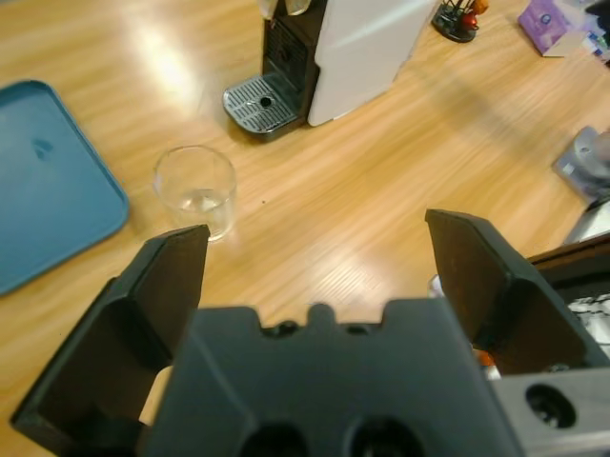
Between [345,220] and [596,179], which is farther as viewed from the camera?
[596,179]

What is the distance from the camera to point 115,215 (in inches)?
12.30

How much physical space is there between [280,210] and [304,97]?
14.5 centimetres

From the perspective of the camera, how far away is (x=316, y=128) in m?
0.41

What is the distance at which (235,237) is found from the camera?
33.6 cm

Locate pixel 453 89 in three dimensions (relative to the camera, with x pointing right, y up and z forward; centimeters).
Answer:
(25.8, 28.8, 51.3)

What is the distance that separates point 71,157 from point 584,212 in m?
0.77

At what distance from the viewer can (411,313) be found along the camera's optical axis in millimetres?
54

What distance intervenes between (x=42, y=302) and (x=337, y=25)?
1.297 feet

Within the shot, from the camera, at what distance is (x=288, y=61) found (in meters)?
0.34

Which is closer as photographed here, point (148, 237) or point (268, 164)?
point (148, 237)

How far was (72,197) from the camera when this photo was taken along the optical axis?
0.31 meters

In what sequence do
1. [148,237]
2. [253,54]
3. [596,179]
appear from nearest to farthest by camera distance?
[148,237] → [253,54] → [596,179]

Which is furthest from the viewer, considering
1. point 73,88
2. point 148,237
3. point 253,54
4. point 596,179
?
point 596,179

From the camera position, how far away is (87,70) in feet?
1.19

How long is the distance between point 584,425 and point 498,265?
0.04 m

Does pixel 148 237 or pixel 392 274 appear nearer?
pixel 148 237

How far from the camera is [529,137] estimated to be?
1.702ft

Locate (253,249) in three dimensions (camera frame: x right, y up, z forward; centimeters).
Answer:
(-6.9, -0.4, 33.6)

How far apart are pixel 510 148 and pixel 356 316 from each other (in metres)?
0.42

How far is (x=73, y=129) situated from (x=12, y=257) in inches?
6.31

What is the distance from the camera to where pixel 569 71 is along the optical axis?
2.086ft

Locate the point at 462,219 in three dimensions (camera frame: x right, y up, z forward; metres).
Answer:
(0.051, 0.009, 0.095)
